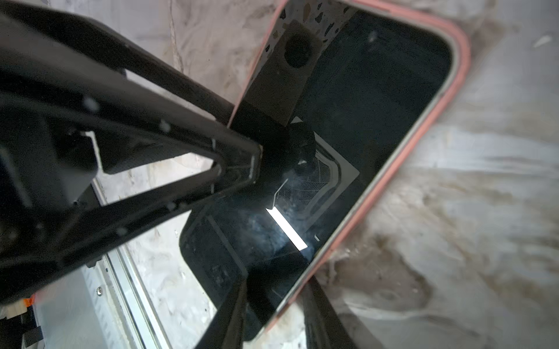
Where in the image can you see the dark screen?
[378,105]

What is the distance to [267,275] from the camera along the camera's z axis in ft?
0.301

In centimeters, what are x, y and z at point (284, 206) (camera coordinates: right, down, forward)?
(0.4, 1.4, 8.6)

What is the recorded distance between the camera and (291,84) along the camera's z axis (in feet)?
0.279

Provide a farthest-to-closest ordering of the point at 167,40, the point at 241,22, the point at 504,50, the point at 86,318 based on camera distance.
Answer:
the point at 86,318, the point at 167,40, the point at 241,22, the point at 504,50

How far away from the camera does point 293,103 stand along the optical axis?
8.4 centimetres

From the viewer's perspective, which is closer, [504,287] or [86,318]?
[504,287]

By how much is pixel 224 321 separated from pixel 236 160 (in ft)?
0.168

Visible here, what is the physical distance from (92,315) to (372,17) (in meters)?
0.409

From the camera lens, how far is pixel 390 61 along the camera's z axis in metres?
0.070

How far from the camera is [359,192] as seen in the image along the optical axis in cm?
7.3

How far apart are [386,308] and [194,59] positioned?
17.0cm

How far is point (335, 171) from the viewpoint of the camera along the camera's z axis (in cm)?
7.6

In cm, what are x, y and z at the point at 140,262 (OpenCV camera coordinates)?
(-13.2, 8.1, 19.0)

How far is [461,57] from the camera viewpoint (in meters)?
0.064

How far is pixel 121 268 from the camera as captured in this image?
0.694 feet

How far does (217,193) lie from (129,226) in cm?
2.9

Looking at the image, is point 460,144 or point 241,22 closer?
point 460,144

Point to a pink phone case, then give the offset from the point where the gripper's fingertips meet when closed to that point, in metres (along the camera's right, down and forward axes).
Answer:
(463, 54), offset (0.062, -0.087, -0.031)
